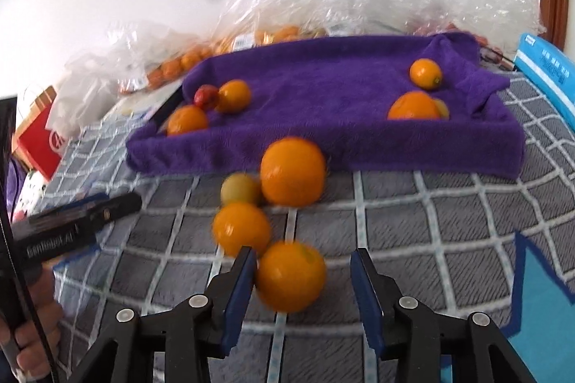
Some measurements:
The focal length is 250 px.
Input: Okay, the purple towel-lined tray versus the grey checked cloth: which one's closer to the camera?
Output: the grey checked cloth
Input: Can you estimate how wide the round orange fruit actually is? In centimeters, please.
Output: 3.0 centimetres
Input: What's the camera's distance to the round orange fruit? In centimeters, please.
Output: 9.8 centimetres
